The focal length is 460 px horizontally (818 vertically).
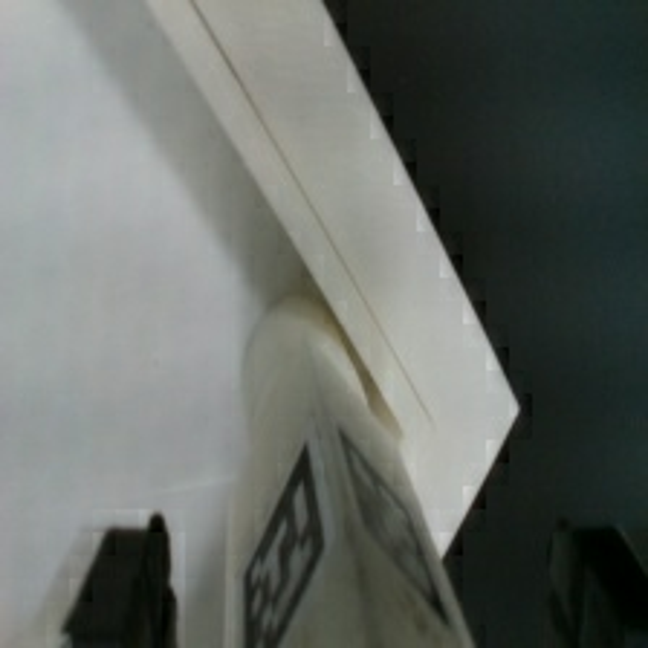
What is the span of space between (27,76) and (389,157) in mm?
91

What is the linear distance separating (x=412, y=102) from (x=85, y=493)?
118 millimetres

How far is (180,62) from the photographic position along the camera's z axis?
122 mm

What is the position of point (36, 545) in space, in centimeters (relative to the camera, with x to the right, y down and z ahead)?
(-8.5, 3.7, 13.4)

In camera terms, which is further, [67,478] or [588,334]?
[588,334]

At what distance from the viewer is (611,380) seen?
0.593 feet

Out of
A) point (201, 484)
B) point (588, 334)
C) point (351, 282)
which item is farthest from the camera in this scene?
point (588, 334)

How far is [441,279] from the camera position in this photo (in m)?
0.123

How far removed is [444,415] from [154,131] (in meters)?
0.092

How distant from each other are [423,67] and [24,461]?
0.134m

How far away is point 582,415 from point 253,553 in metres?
0.150

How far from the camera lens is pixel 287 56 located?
0.104 meters

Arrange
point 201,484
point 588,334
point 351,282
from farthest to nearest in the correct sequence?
point 588,334 > point 201,484 > point 351,282

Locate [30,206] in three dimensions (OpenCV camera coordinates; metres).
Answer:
(-0.078, -0.016, 0.120)

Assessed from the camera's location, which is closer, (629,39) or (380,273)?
(380,273)

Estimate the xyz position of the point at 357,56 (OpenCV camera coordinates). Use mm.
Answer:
(8, -44, 136)

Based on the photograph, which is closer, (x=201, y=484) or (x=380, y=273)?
(x=380, y=273)

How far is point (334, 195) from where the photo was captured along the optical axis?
0.112m

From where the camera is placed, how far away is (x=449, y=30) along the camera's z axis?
0.142 meters

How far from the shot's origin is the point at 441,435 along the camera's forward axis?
0.433ft

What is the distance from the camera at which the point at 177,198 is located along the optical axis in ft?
0.419

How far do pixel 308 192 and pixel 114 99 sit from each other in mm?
54

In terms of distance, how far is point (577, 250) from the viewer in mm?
167
